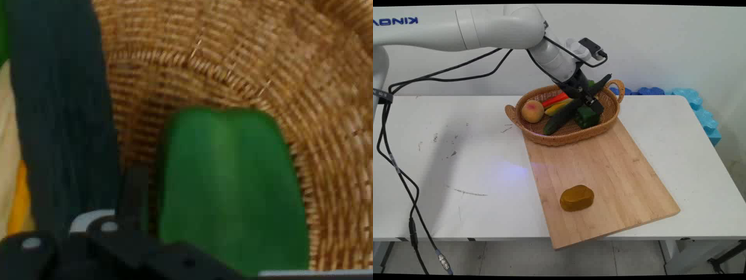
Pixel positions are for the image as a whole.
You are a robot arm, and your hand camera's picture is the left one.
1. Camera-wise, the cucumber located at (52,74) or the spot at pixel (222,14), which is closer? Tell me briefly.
The cucumber located at (52,74).
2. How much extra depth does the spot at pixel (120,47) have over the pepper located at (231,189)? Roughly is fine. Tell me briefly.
The spot at pixel (120,47) is 3 inches farther back.
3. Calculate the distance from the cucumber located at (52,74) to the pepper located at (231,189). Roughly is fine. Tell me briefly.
Just about 3 inches.
